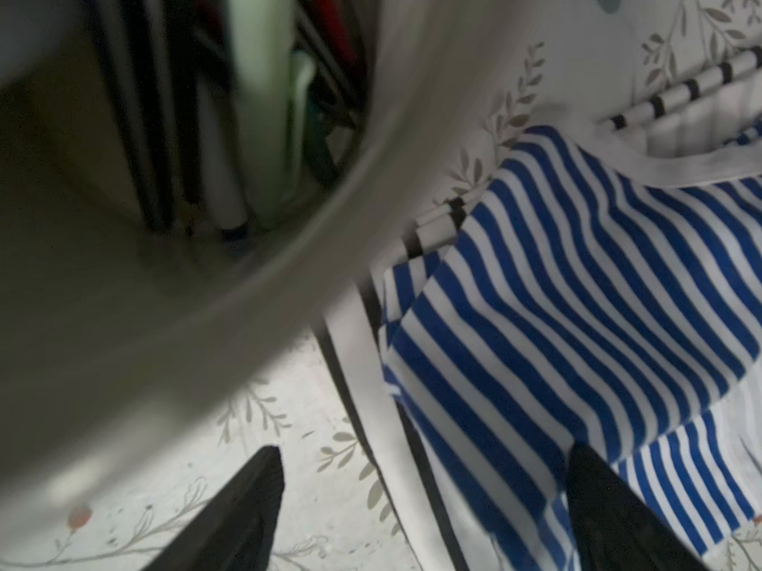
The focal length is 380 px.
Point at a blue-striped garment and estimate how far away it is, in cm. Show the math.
Pixel: (597, 309)
Edge pixels: (505, 162), (761, 349)
Size in pixels = sqrt((761 - 505)^2 + (349 - 162)^2) = 317 px
Actual size ≈ 11.1 cm
Distance = focal length * actual size / size in pixels = 380 * 11.1 / 317 = 13.3 cm
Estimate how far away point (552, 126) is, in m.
0.138
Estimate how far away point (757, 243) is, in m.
0.132
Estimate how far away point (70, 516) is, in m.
0.121
